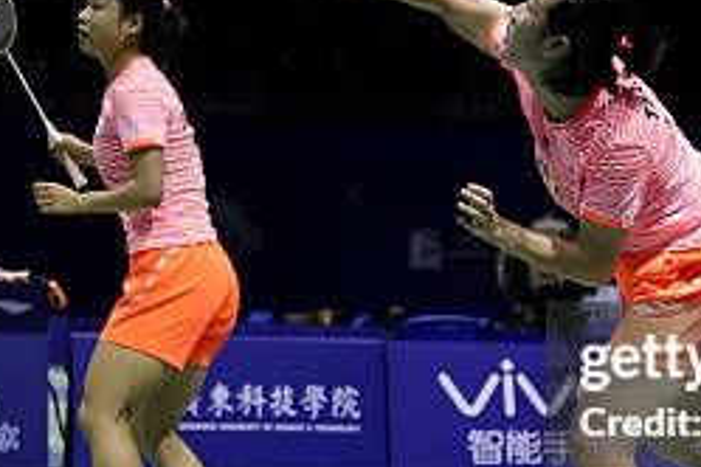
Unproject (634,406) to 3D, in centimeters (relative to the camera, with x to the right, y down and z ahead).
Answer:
(63, 38, 466)

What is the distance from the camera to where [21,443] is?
12.5 m

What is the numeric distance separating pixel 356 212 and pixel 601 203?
20934 millimetres

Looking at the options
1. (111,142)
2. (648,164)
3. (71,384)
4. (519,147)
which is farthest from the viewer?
(519,147)

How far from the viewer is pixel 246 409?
41.6ft

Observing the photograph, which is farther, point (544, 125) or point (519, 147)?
point (519, 147)

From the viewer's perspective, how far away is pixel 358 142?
83.8ft

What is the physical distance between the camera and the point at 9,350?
488 inches

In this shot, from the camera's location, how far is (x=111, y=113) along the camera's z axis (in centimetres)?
598

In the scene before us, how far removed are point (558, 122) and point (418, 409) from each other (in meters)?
8.31

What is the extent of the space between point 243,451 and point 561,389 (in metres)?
1.96

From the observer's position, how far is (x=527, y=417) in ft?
42.4

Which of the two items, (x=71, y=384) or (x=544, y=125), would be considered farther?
(x=71, y=384)

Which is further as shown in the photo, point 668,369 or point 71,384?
point 71,384

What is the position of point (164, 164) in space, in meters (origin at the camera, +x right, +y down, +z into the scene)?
(-0.53, -0.20, 6.00)

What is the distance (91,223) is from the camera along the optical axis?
83.2ft

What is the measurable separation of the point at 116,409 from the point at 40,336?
260 inches

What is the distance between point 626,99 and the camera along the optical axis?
4.69 meters

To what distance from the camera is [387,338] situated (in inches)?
521

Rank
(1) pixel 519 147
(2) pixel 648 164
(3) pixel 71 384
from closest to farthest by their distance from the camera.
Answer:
1. (2) pixel 648 164
2. (3) pixel 71 384
3. (1) pixel 519 147

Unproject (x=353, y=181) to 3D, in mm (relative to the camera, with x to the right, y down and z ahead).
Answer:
(35, -629, 25528)

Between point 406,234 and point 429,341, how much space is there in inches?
498

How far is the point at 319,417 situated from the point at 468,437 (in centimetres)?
92
